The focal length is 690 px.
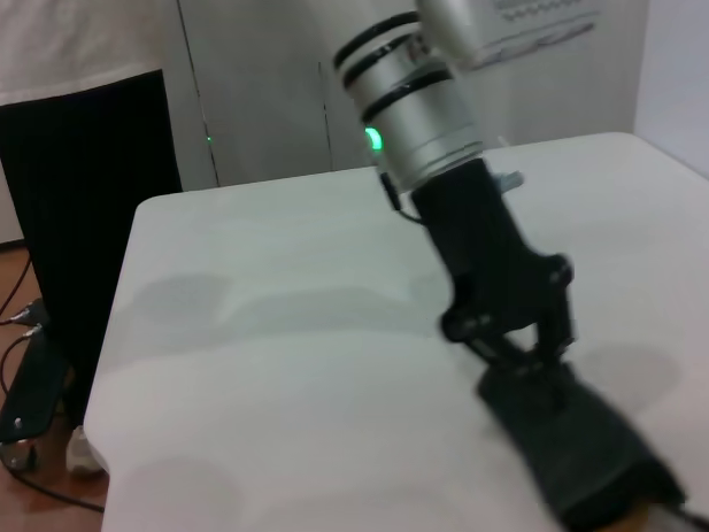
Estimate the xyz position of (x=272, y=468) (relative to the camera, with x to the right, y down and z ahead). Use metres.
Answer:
(-0.049, 0.122, 0.420)

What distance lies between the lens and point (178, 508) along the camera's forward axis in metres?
0.40

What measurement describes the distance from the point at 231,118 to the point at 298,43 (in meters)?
0.29

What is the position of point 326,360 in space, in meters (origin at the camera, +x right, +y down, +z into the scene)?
(-0.020, 0.069, 0.507)

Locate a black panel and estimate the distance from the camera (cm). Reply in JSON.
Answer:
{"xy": [90, 207], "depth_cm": 122.0}

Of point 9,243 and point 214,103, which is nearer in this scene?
point 214,103

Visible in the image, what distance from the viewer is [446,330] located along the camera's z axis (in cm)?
37.4

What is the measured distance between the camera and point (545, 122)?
1432 millimetres

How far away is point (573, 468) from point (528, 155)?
519 millimetres

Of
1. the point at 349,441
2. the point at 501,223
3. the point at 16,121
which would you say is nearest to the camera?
the point at 501,223

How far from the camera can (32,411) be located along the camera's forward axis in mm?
1418

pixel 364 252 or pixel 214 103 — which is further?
pixel 214 103

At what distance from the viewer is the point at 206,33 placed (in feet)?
6.09

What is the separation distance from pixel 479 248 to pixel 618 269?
26.6cm

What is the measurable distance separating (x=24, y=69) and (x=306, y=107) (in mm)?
997

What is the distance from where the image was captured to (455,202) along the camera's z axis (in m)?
0.36

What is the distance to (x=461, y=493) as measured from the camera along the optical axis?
1.287 ft

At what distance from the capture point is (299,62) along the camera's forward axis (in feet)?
6.23
